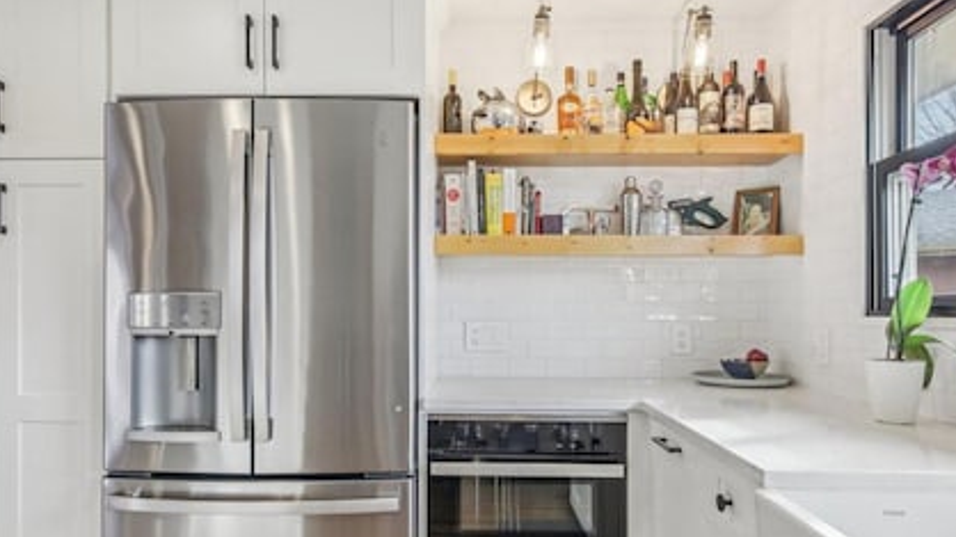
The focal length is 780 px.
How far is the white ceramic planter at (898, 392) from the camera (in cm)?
193.1
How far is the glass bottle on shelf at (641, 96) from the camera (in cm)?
301.0
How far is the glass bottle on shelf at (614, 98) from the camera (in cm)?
311.7
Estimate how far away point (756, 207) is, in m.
3.105
